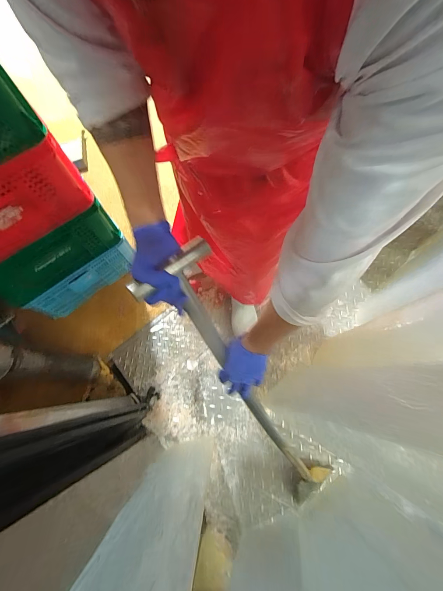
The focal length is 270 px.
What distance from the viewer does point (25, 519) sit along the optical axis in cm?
42.3

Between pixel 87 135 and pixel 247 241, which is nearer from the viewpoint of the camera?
pixel 247 241

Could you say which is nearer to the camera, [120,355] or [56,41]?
[56,41]

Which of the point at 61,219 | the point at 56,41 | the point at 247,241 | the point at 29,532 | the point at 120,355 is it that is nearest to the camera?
the point at 56,41

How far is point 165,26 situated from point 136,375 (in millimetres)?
1210

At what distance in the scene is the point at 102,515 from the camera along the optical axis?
1.844 feet

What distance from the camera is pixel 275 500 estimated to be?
3.337 feet

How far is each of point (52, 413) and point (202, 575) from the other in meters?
0.769

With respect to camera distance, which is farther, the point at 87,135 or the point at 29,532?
the point at 87,135

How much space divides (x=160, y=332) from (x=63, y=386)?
0.591 meters

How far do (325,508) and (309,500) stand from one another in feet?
0.179

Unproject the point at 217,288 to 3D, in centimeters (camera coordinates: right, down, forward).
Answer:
(-1.8, -3.2, 128.4)

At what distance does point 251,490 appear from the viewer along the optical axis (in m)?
1.033

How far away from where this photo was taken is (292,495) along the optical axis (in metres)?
1.018

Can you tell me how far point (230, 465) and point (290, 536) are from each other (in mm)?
305

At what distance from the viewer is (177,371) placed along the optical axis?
121.2cm

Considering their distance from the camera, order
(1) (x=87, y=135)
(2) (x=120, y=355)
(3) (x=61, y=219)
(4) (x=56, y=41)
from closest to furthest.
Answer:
(4) (x=56, y=41)
(3) (x=61, y=219)
(2) (x=120, y=355)
(1) (x=87, y=135)

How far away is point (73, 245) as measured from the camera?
1015mm

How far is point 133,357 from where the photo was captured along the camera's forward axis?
4.083ft

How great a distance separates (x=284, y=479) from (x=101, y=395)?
32.47 inches

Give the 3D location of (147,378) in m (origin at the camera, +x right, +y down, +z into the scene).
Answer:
(-0.331, 0.372, 1.203)

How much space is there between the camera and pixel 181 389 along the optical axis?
1.178 meters

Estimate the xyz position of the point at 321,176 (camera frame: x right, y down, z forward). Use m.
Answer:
(0.085, -0.101, 0.229)
